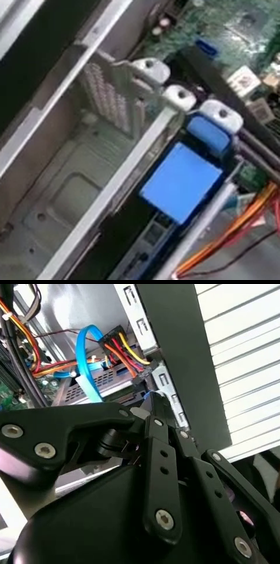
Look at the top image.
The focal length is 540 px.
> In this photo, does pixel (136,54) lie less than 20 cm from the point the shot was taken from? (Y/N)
N
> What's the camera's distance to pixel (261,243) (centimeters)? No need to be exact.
approx. 37 cm
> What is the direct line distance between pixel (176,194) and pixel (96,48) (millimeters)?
approx. 66 mm
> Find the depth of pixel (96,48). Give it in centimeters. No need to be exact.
approx. 22 cm
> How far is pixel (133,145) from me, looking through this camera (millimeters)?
approx. 377 mm
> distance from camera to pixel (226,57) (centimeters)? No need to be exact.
approx. 37 cm
